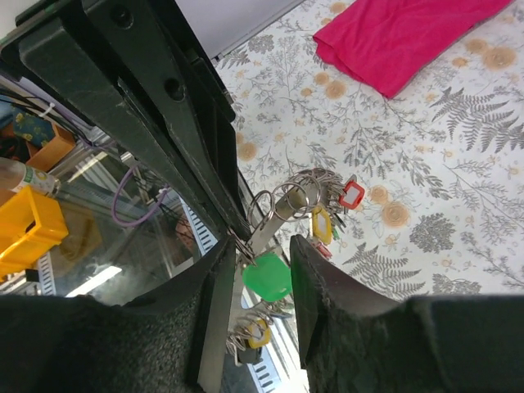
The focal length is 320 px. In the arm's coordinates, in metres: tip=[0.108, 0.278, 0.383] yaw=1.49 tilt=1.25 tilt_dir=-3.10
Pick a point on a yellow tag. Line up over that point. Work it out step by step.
Yellow tag: at (322, 231)
Where the gripper would land: (282, 252)
Offset right in the image: about 0.018 m
Offset up in the image: about 0.018 m
Image right, in the arm's axes = (cos(yaw), sin(yaw)) = (cos(1.49), sin(1.49)) = (0.081, 0.997)
Image up, in the arm's axes = (-sin(yaw), cos(yaw)) = (-0.997, 0.081)
Move = offset right * image right + offset up * image up = 0.018 * (0.081, 0.997) + 0.018 * (-0.997, 0.081) = (-0.016, 0.019) m
Target = tip + move = (0.108, 0.278) + (-0.016, 0.019) = (0.092, 0.297) m
Distance to move = sqrt((-0.016)^2 + 0.019^2) = 0.025 m
Lined up already (within 0.02 m)? 0.025 >= 0.02, so no
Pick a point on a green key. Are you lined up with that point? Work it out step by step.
Green key: at (268, 278)
Where the gripper would land: (282, 252)
Offset right in the image: about -0.010 m
Offset up in the image: about -0.013 m
Image right, in the arm's axes = (cos(yaw), sin(yaw)) = (cos(1.49), sin(1.49)) = (0.081, 0.997)
Image up, in the arm's axes = (-sin(yaw), cos(yaw)) = (-0.997, 0.081)
Move = offset right * image right + offset up * image up = -0.010 * (0.081, 0.997) + (-0.013) * (-0.997, 0.081) = (0.012, -0.011) m
Target = tip + move = (0.108, 0.278) + (0.012, -0.011) = (0.120, 0.267) m
Distance to move = sqrt(0.012^2 + (-0.011)^2) = 0.016 m
Lined up (within 0.02 m)? 0.016 < 0.02, so yes
